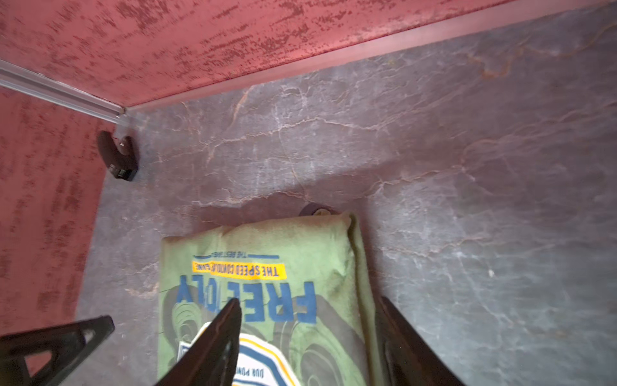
(1) The point at (x=273, y=85) vs the point at (x=75, y=74): is the first one nearer the camera? Reply YES or NO.
Solution: YES
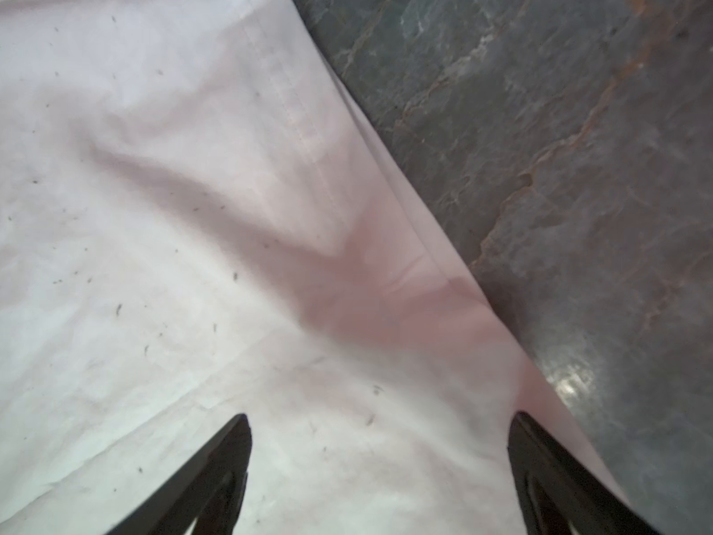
(2) The point at (x=445, y=72) vs the point at (x=193, y=114): is the first one nearer the camera? Reply YES or NO.
Solution: YES
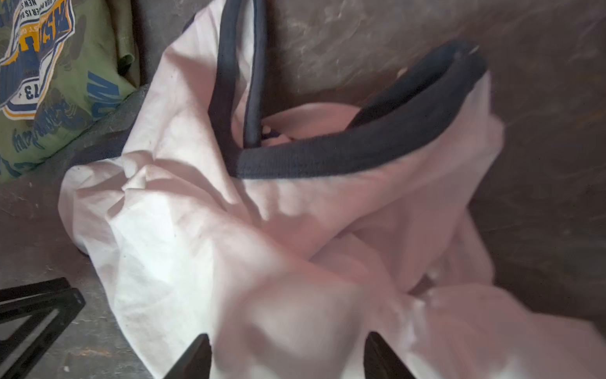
(3) The point at (x=43, y=49) vs the point at (x=231, y=191): is the first one nearer the camera? Reply YES or NO.
Solution: NO
